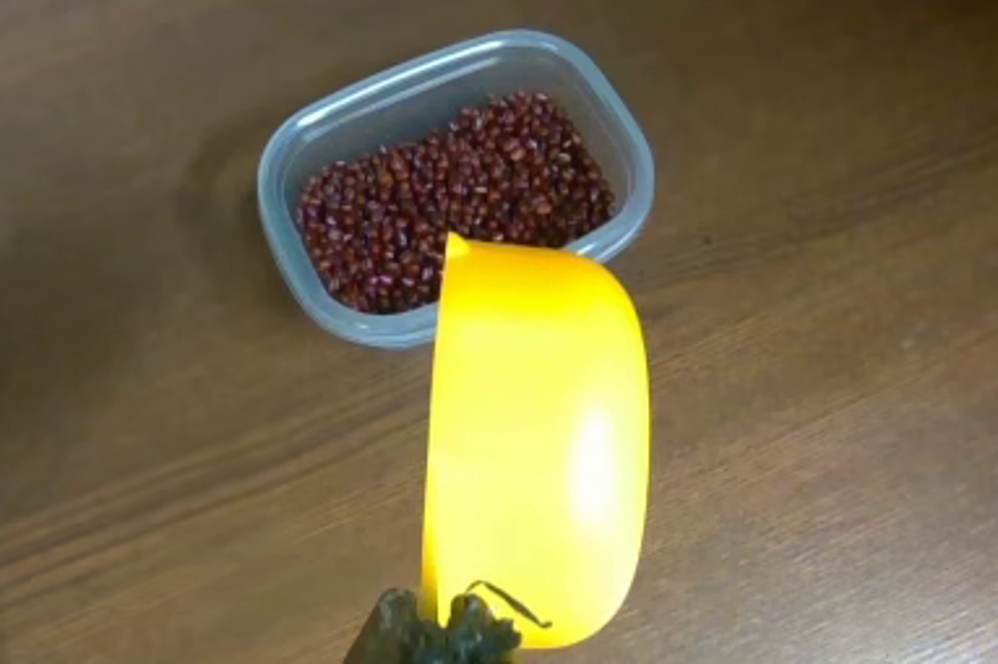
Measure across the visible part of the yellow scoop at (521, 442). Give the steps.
Physical size: about 2.5 cm
Edges: (431, 437), (647, 450)
Apparent size = sqrt((647 - 431)^2 + (450 - 437)^2) = 216 px
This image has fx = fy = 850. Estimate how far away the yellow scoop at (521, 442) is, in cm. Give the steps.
Distance from the camera = focal length * physical size / apparent size = 850 * 2.5 / 216 = 9.8 cm
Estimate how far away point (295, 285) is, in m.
0.340
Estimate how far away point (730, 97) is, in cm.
45.8
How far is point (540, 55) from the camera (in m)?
0.383
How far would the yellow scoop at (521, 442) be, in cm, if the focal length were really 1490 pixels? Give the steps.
Distance from the camera = focal length * physical size / apparent size = 1490 * 2.5 / 216 = 17.2 cm
